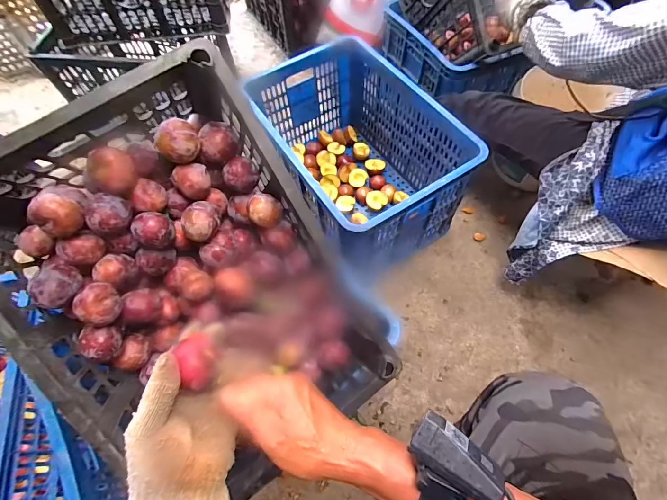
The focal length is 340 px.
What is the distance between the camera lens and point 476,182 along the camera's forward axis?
1106mm

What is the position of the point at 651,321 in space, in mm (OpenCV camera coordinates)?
(794, 179, 859)

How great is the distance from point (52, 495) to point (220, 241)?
0.51m

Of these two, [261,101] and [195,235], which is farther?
[261,101]

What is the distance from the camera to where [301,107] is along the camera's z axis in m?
1.06

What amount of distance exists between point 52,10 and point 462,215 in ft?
4.55

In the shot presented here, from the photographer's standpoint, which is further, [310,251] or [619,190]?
[619,190]

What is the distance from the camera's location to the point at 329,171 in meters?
1.07

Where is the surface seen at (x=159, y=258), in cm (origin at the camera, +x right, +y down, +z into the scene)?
(-24.5, 1.2, 48.6)

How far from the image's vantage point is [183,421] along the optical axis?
0.31 metres

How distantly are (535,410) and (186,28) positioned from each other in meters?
1.30

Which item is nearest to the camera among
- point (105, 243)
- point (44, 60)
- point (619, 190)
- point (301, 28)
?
point (105, 243)

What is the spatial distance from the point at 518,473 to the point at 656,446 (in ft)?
2.33

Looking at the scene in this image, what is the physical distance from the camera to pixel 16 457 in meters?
0.51

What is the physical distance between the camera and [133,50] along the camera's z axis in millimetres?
1375

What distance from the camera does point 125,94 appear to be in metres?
0.40

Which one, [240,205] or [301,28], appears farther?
[301,28]

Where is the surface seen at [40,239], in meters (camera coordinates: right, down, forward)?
(-0.366, -0.013, 0.429)

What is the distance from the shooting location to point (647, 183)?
60.1 centimetres

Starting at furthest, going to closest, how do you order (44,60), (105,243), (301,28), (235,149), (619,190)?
(301,28), (44,60), (619,190), (235,149), (105,243)

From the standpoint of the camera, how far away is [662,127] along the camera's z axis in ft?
1.94

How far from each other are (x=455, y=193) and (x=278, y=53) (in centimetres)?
107.6

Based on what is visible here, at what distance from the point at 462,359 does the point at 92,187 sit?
811 mm
